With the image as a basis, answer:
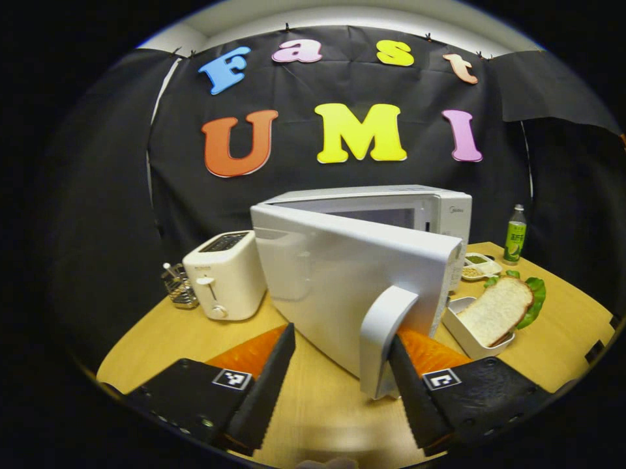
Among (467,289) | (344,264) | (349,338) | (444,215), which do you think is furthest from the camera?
(467,289)

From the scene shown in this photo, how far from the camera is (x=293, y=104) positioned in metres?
0.66

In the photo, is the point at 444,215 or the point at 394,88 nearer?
the point at 444,215

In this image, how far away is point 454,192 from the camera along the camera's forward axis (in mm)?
332

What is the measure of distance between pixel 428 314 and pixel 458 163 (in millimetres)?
843

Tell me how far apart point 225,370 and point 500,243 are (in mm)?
1073

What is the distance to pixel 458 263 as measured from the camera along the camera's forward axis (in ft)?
1.12

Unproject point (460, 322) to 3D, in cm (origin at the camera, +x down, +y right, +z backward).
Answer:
(15.9, 22.3, -23.8)

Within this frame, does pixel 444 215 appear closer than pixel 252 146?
Yes

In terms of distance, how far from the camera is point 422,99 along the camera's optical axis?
0.62 meters

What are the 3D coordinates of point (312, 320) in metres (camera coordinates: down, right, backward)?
(0.125, -0.004, -0.249)

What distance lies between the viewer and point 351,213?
1.216 feet

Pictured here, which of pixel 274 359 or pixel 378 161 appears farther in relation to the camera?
pixel 378 161

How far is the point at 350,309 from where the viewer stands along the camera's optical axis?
171 millimetres

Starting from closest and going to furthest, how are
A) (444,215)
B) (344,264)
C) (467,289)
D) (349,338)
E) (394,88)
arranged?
(344,264), (349,338), (444,215), (467,289), (394,88)

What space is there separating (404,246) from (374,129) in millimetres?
753

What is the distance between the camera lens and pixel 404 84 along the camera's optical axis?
2.002 feet

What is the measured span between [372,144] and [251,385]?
2.688 feet

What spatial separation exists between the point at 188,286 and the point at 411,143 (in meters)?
0.90

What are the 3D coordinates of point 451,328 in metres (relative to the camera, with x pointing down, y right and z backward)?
(0.182, 0.225, -0.258)

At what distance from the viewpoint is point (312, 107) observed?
0.67 m

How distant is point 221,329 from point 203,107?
91.2 centimetres

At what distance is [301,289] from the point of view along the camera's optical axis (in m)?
0.25
